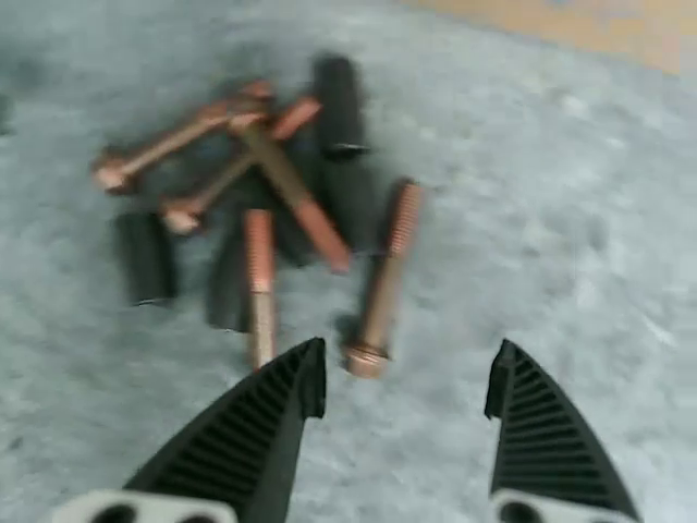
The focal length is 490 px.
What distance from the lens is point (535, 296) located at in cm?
18.7

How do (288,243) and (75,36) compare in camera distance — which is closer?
(288,243)

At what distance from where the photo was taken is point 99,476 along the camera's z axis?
0.635 feet

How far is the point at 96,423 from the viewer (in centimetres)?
19.4

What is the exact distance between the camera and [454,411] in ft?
0.614

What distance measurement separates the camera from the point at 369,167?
0.628 feet

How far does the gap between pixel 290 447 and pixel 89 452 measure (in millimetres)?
135

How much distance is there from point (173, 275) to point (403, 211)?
0.092 meters

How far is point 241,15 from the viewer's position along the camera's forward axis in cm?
19.6

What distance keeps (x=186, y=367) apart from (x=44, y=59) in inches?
5.41

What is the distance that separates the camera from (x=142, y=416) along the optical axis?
0.193m

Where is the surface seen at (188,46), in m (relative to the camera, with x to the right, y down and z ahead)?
(-0.069, -0.086, 0.196)

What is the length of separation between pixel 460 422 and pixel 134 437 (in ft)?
0.416

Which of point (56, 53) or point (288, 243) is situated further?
point (56, 53)

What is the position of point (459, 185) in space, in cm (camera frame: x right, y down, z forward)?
(3.8, -2.9, 18.9)

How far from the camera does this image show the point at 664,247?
0.608ft

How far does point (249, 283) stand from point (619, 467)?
15.4 cm

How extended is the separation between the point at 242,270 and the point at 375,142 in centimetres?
7.1

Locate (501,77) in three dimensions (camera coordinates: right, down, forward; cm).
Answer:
(5.4, -7.1, 19.0)

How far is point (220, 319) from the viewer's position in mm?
181
